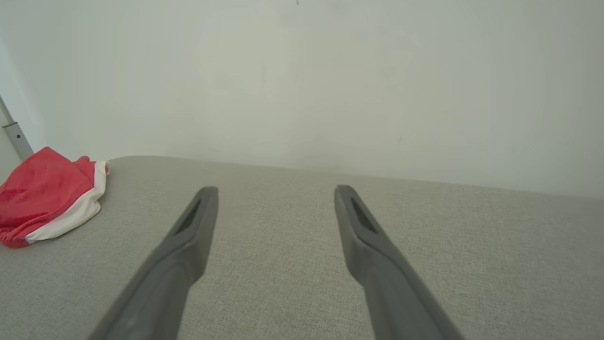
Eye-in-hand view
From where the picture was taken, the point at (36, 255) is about 31.0 centimetres away.
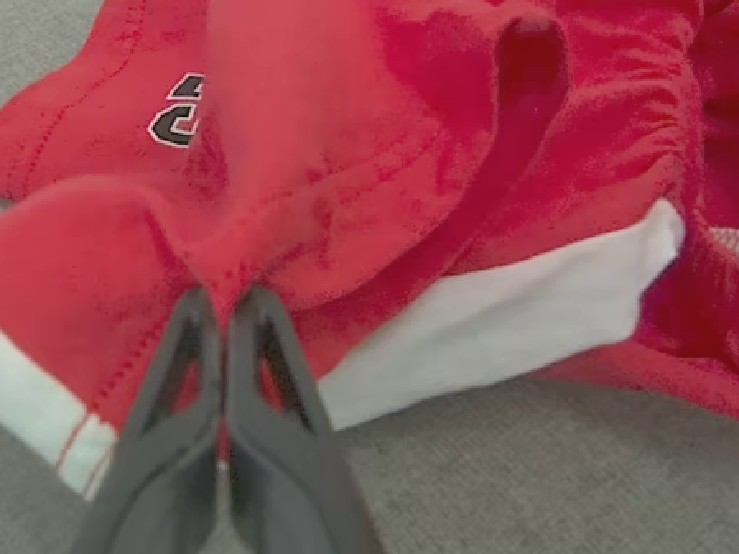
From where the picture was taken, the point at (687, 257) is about 19.1 centimetres away.
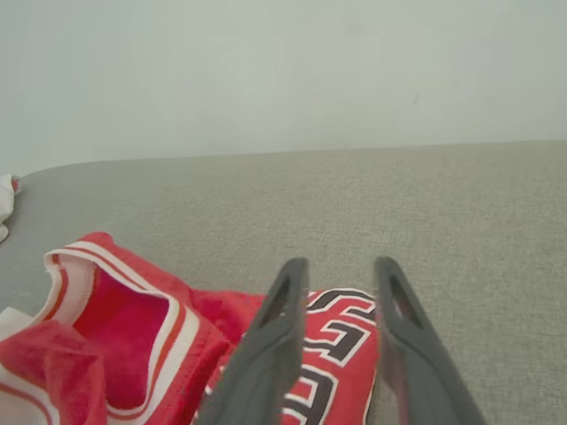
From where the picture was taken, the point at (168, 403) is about 16.7 centimetres away.
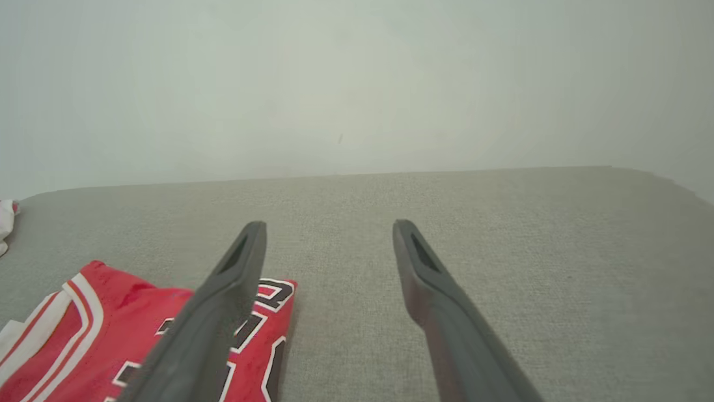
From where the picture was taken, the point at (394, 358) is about 20.5 centimetres away.
